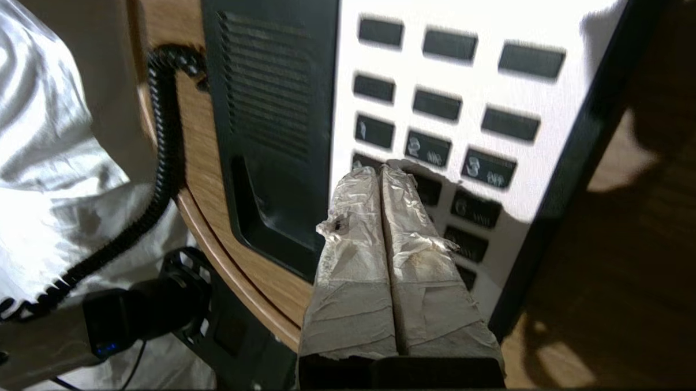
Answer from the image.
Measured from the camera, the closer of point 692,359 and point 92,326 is point 692,359.
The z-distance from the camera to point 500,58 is 10.4 centimetres.
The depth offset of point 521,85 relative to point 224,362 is -44.3 centimetres.
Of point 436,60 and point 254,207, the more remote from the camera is point 254,207.
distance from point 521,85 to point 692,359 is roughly 13.3 centimetres
